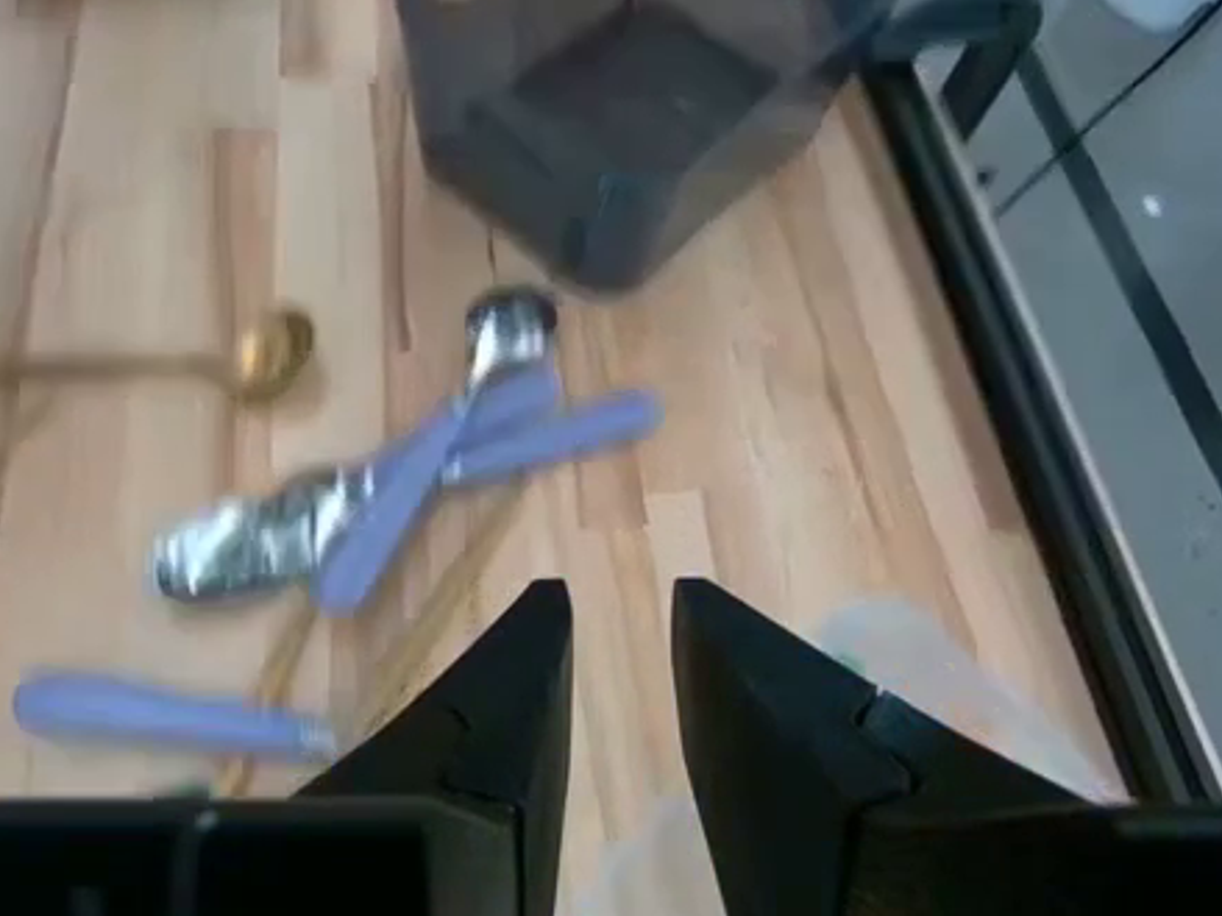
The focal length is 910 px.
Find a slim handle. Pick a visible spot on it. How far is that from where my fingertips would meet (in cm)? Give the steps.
Where the fingertips would meet: at (639, 608), depth ≈ 10.9 cm
Slim handle: at (73, 703), depth ≈ 27.2 cm
Ahead = object depth - fingertip depth = 27.2 - 10.9 = 16.3 cm
Right of the fingertips ≈ -15.6 cm
Down from the fingertips ≈ 5.7 cm
Total distance = √(ahead² + right² + down²) = √(16.3² + (-15.6)² + 5.7²) = 23.3 cm
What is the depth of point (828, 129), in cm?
45.1
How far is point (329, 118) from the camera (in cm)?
41.6
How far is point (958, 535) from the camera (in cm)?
35.6
